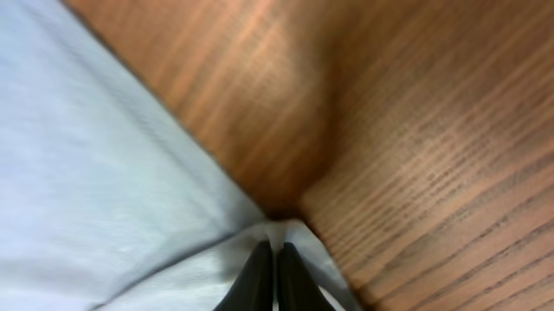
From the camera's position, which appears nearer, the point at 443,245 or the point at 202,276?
the point at 443,245

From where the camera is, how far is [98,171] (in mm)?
111

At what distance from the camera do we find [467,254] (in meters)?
0.101

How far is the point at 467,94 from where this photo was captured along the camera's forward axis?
8.0cm

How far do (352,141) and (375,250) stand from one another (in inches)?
1.82

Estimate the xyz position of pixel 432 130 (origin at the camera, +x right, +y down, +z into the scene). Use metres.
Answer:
(0.048, -0.007, 0.085)

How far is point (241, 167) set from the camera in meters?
0.101

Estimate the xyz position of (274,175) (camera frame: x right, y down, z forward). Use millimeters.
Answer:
(0, 8, 100)

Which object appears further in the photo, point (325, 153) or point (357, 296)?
point (357, 296)

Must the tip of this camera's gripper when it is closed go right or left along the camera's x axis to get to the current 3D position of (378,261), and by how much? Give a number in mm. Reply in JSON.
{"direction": "right", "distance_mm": 41}

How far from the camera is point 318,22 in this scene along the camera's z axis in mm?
78

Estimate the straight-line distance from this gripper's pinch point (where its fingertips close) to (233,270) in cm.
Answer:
3.4

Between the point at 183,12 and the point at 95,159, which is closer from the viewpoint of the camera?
the point at 183,12

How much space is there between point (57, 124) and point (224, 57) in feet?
0.236

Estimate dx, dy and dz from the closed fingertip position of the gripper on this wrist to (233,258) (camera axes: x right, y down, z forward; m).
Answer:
(-0.017, 0.009, 0.022)

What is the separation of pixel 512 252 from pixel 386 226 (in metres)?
0.044

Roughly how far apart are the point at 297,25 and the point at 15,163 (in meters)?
0.127

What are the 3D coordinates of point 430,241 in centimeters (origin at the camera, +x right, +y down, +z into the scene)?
(5.7, 3.2, 10.2)

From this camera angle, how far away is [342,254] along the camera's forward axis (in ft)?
0.361

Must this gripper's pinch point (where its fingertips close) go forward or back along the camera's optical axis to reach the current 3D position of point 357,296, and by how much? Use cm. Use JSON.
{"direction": "forward", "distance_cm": 2.3}

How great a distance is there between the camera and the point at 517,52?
0.242 ft

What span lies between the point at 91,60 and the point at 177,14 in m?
0.035

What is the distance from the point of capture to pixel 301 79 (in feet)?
0.279

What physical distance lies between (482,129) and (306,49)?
57mm

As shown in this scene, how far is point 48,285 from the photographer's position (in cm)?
14.7
